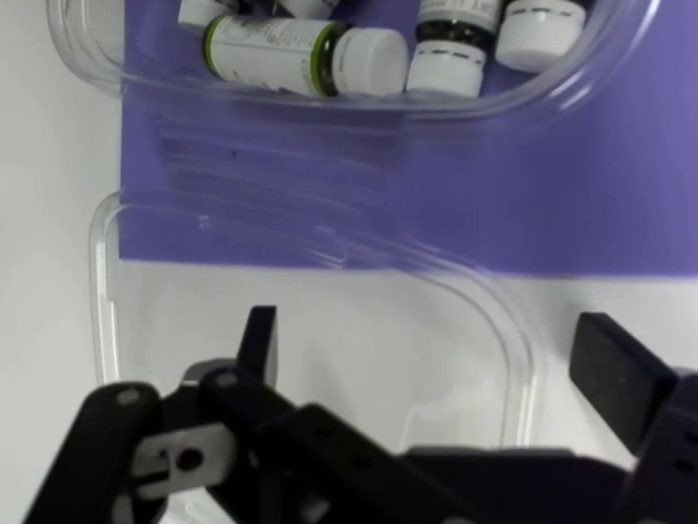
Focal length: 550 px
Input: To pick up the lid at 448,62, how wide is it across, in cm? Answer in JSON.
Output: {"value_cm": 1.4}
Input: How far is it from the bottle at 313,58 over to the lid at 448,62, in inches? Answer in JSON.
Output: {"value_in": 1.6}
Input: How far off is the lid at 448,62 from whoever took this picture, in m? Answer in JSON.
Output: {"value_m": 0.160}
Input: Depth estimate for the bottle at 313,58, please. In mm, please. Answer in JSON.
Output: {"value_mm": 172}
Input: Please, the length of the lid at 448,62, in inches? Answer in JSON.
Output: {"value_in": 0.8}
